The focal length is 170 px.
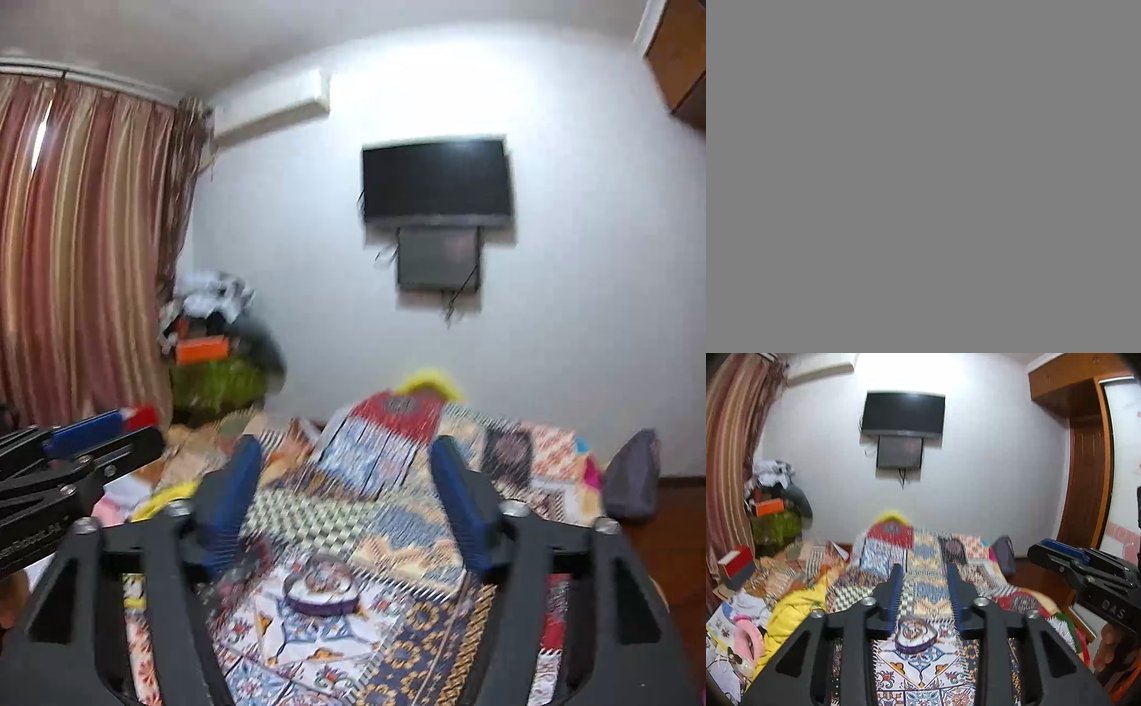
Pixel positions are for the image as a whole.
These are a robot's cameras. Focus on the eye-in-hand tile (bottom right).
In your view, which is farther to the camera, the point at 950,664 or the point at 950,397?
the point at 950,397

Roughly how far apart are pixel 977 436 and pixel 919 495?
819 mm

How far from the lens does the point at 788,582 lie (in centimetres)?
62.9

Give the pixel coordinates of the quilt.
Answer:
(925, 677)

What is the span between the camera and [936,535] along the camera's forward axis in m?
1.02

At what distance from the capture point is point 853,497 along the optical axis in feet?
5.12

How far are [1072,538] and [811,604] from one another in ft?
7.87

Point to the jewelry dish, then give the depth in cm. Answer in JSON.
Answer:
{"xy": [916, 634], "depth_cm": 35.7}

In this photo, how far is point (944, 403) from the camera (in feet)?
4.18

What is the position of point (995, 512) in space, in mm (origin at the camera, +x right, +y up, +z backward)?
(766, 177, -1744)

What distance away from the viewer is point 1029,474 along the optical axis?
64.22 inches

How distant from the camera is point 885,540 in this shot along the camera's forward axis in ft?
2.82

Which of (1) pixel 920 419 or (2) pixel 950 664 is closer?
(2) pixel 950 664

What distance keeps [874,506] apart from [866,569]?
1.04 metres

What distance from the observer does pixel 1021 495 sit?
67.20 inches

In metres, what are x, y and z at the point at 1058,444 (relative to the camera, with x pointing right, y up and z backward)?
(1.734, 1.084, -1.534)

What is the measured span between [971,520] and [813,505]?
164.3cm

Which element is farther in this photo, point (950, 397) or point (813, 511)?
point (813, 511)

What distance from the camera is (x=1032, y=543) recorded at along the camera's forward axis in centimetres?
193.2
